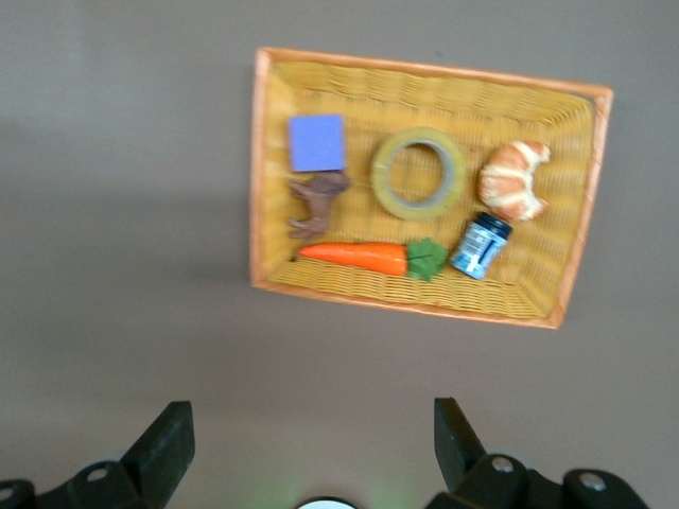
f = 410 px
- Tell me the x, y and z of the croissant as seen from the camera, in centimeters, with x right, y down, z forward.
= (19.5, -8.8, 48.9)
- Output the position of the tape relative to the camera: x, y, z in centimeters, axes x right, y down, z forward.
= (10.5, -5.7, 50.0)
